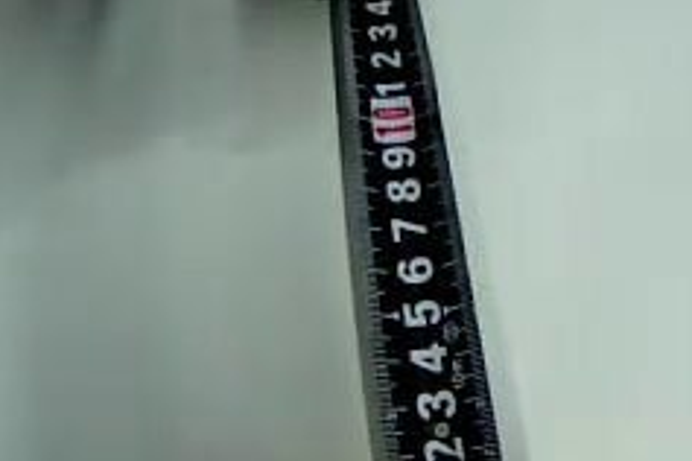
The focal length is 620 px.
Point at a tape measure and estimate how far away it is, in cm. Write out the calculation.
Position in the image: (418, 322)
Edge pixels: (357, 270), (463, 251)
Span in pixels = sqrt((463 - 357)^2 + (270 - 251)^2) = 108 px
Actual span: about 2.3 cm
Depth = focal length * actual span / span in pixels = 620 * 2.3 / 108 = 13.2 cm
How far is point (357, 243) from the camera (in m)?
0.140
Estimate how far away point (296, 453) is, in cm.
12.9
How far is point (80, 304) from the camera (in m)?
0.146
